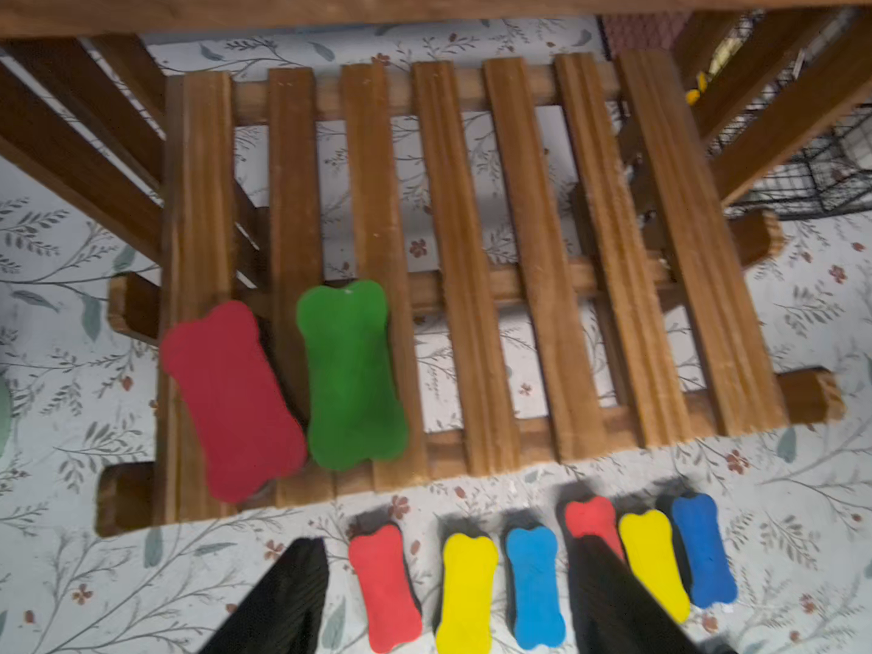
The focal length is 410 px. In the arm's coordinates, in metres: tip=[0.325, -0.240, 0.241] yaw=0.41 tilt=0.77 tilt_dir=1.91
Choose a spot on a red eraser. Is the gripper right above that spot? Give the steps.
Red eraser: pixel (249, 430)
Where the gripper would land: (420, 490)
Error right in the image ≈ -0.070 m
Error up in the image ≈ 0.030 m
Image right, in the arm's axes = (cos(yaw), sin(yaw)) = (cos(0.41), sin(0.41)) = (0.917, 0.399)
Image up, in the arm's axes = (-sin(yaw), cos(yaw)) = (-0.399, 0.917)
Move = error right × image right + error up × image up = -0.070 × (0.917, 0.399) + 0.030 × (-0.399, 0.917) = (-0.076, 0.000) m
Goal = tip + move = (0.325, -0.240) + (-0.076, 0.000) = (0.249, -0.240) m
Length of the move = √((-0.076)² + 0.000²) = 0.076 m
Lined up (within 0.02 m)? 0.076 ≥ 0.02, so no
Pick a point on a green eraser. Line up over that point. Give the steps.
Green eraser: pixel (358, 427)
Where the gripper would land: (420, 490)
Error right in the image ≈ -0.028 m
Error up in the image ≈ 0.032 m
Image right, in the arm's axes = (cos(yaw), sin(yaw)) = (cos(0.41), sin(0.41)) = (0.917, 0.399)
Image up, in the arm's axes = (-sin(yaw), cos(yaw)) = (-0.399, 0.917)
Move = error right × image right + error up × image up = -0.028 × (0.917, 0.399) + 0.032 × (-0.399, 0.917) = (-0.038, 0.018) m
Goal = tip + move = (0.325, -0.240) + (-0.038, 0.018) = (0.287, -0.222) m
Length of the move = √((-0.038)² + 0.018²) = 0.042 m
Already lined up (within 0.02 m)? 0.042 ≥ 0.02, so no
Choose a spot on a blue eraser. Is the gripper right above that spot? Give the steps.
Blue eraser: pixel (533, 547)
Where the gripper would land: (420, 490)
Error right in the image ≈ 0.081 m
Error up in the image ≈ -0.035 m
Image right, in the arm's axes = (cos(yaw), sin(yaw)) = (cos(0.41), sin(0.41)) = (0.917, 0.399)
Image up, in the arm's axes = (-sin(yaw), cos(yaw)) = (-0.399, 0.917)
Move = error right × image right + error up × image up = 0.081 × (0.917, 0.399) + (-0.035) × (-0.399, 0.917) = (0.088, 0.000) m
Goal = tip + move = (0.325, -0.240) + (0.088, 0.000) = (0.413, -0.240) m
Length of the move = √(0.088² + 0.000²) = 0.088 m
Lined up (within 0.02 m)? 0.088 ≥ 0.02, so no
